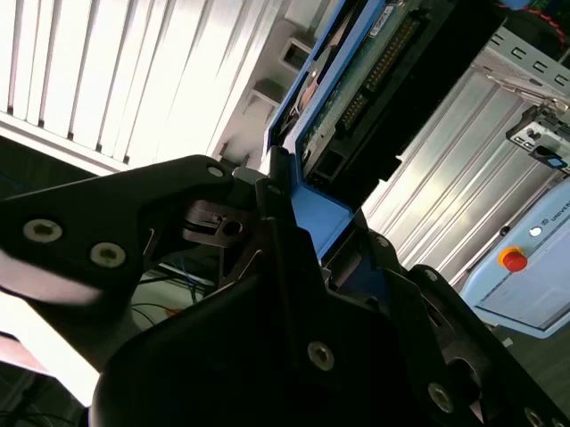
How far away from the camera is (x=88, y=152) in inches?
19.50

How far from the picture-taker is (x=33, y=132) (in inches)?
18.93

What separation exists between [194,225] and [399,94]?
0.08 m

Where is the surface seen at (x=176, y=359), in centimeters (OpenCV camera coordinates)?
(-1.9, 2.5, 6.1)

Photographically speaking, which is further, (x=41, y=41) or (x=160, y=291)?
(x=160, y=291)

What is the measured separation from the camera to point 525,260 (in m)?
0.50

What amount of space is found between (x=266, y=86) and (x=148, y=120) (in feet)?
0.55

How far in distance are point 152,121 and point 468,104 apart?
16.39 inches

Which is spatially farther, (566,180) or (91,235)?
(566,180)

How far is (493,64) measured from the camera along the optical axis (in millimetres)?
316

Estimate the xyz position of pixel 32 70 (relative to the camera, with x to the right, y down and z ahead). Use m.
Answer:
(-0.321, -0.182, 0.442)

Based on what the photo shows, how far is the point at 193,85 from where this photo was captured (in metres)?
0.45

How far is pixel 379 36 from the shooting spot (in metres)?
0.12

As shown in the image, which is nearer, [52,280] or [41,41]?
[52,280]

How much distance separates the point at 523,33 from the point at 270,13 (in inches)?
10.16

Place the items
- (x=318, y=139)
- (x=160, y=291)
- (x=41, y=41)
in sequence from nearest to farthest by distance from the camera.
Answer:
(x=318, y=139), (x=41, y=41), (x=160, y=291)

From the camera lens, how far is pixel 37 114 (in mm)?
470

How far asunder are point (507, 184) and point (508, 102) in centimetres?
12.3

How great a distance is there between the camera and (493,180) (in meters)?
0.50

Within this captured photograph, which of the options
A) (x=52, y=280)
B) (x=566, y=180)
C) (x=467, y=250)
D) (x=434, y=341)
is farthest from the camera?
(x=467, y=250)

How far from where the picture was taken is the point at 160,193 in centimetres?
9.1

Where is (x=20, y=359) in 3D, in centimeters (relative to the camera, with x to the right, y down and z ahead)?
(-6.1, 3.4, 8.1)

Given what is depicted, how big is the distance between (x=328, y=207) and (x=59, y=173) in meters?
1.61
